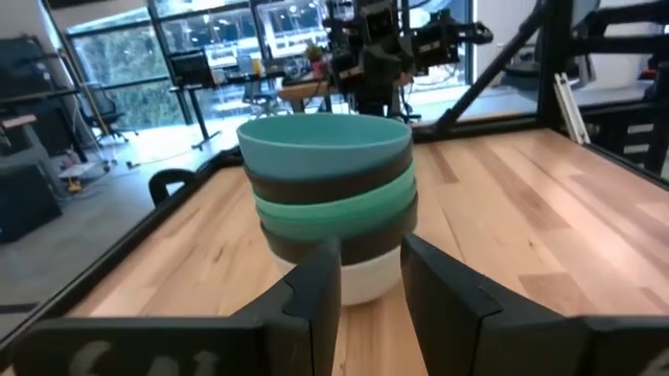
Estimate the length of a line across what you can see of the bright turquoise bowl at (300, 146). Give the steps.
Real size ≈ 12.4 cm
Edges: (240, 146), (405, 146)
Size in pixels = 405 − 240 = 165 px
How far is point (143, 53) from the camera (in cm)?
460.1
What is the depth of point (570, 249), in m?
0.353
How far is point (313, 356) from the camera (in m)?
0.061
